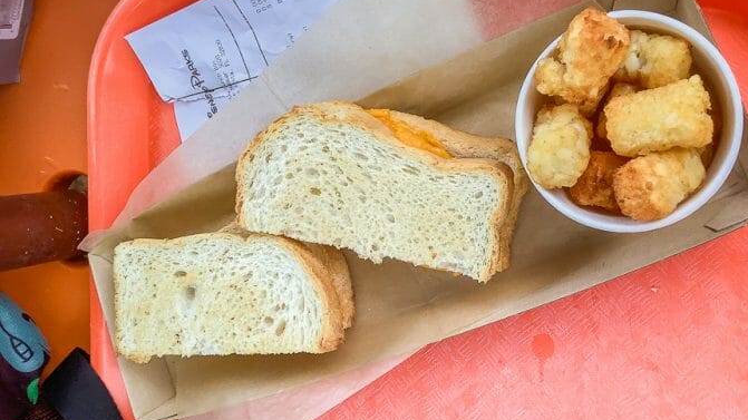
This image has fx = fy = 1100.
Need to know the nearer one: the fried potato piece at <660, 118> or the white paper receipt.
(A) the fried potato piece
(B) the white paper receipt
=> (A) the fried potato piece
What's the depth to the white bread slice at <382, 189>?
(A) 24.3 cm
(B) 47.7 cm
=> (B) 47.7 cm
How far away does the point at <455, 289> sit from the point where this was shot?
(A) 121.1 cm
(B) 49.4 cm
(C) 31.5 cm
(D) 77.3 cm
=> (B) 49.4 cm
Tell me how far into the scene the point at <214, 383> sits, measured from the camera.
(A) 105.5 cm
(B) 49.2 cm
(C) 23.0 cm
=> (B) 49.2 cm
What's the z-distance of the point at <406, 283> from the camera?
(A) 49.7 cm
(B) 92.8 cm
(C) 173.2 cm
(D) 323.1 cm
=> (A) 49.7 cm
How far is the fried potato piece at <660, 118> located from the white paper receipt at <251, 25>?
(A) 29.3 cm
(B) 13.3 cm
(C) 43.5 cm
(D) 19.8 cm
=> (D) 19.8 cm
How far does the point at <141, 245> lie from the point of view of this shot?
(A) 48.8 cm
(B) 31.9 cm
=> (A) 48.8 cm
